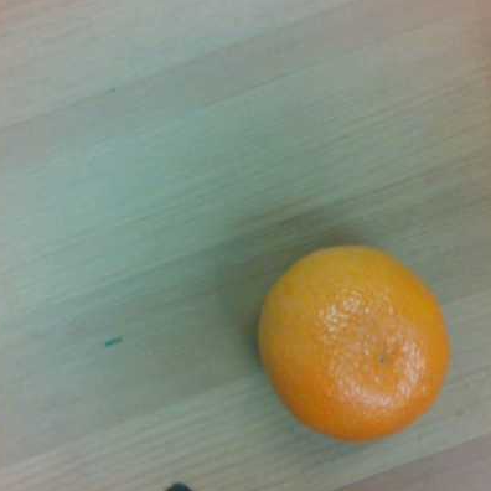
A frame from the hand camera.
### Camera stays still; the tangerine moves. Right or left to be horizontally centred? Format: JSON
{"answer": "left"}

### Does the width of the tangerine exceed 10 centimetres? Format: JSON
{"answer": false}

